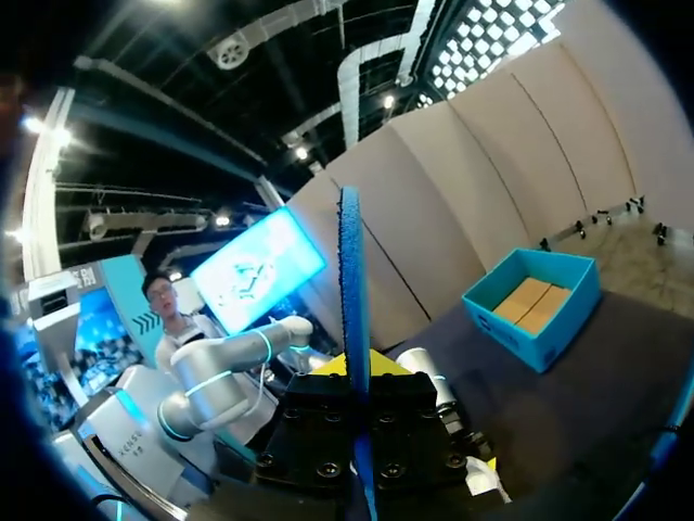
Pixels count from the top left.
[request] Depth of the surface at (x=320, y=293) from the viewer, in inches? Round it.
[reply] about 82in
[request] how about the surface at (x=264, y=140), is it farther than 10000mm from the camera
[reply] no
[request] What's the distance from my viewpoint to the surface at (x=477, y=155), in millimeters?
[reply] about 1767mm
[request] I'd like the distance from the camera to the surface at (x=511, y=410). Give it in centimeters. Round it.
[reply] about 37cm
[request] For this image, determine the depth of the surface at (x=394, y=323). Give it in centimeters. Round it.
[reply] about 213cm
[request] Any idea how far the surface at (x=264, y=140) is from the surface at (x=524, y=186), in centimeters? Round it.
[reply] about 553cm
